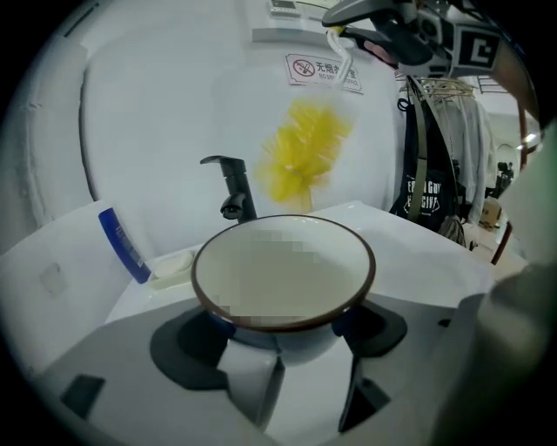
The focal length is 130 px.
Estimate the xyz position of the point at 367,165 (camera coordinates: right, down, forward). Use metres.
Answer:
(0.293, -0.200, 0.373)

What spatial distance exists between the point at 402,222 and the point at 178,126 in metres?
0.592

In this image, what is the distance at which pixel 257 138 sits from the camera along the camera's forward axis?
11.34 inches

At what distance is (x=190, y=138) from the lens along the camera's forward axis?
0.816 ft

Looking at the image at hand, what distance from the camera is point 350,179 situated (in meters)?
0.379

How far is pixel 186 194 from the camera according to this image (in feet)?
0.967

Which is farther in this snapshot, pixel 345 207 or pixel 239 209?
pixel 345 207

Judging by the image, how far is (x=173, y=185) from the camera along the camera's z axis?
27.7 centimetres

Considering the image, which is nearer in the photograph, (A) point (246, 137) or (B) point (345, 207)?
(A) point (246, 137)

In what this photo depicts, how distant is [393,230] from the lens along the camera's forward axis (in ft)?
0.791

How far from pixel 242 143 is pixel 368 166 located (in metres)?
0.401

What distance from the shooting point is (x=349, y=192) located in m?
0.395

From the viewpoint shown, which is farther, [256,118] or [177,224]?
[177,224]

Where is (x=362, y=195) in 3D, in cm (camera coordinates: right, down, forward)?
(28.7, -10.1, 41.2)

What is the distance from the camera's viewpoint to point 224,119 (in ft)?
0.832

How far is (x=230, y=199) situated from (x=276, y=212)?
0.208 m

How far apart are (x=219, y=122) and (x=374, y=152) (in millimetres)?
480
